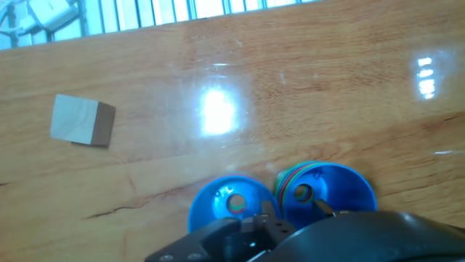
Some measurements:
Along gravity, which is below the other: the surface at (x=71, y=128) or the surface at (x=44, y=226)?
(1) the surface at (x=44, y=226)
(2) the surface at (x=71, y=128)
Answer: 1
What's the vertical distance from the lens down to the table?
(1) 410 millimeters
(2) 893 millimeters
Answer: 1
